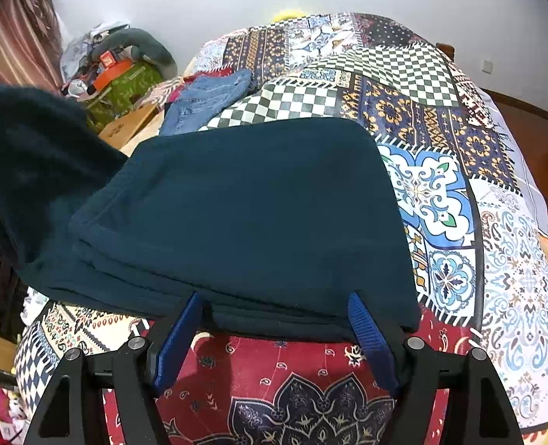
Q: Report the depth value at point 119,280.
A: I'd estimate 13.3 cm.
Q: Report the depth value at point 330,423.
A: I'd estimate 8.6 cm.
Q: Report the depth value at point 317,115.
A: I'd estimate 28.9 cm.
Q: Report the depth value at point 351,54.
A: I'd estimate 37.8 cm.
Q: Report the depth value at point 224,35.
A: I'd estimate 62.2 cm.
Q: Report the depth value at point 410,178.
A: I'd estimate 24.7 cm.
